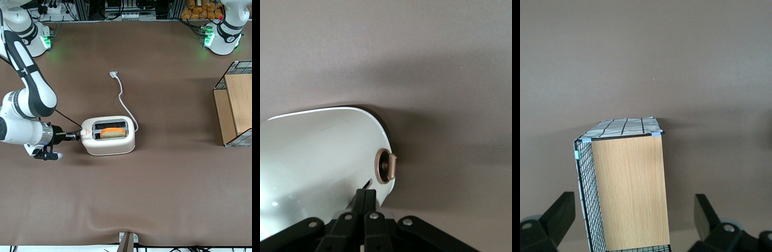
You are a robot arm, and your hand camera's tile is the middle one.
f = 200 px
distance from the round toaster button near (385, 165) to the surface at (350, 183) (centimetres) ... 5.8
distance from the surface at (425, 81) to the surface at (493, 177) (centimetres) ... 13.2
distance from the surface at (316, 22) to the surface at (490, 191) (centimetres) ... 29.0
